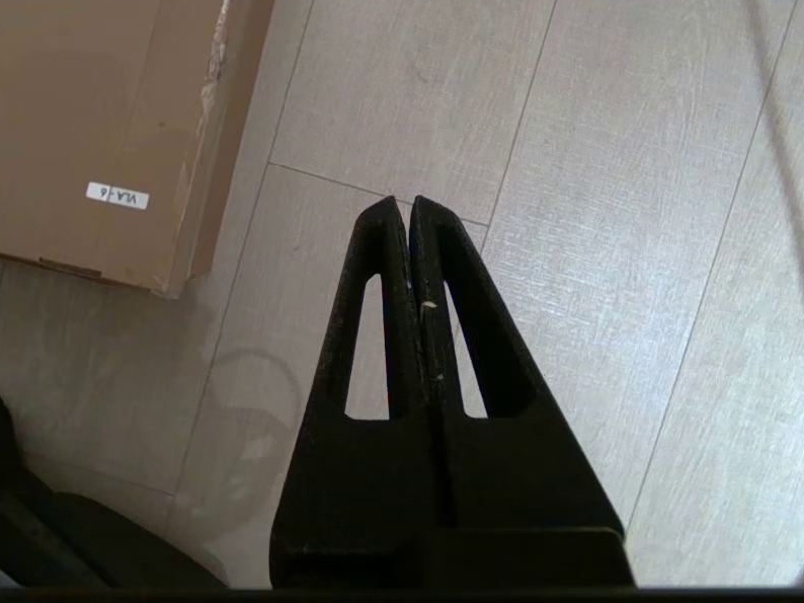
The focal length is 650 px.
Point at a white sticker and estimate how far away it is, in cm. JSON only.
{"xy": [103, 194], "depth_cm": 42.3}
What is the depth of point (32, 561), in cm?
36.5
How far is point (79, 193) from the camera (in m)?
0.423
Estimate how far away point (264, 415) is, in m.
0.594
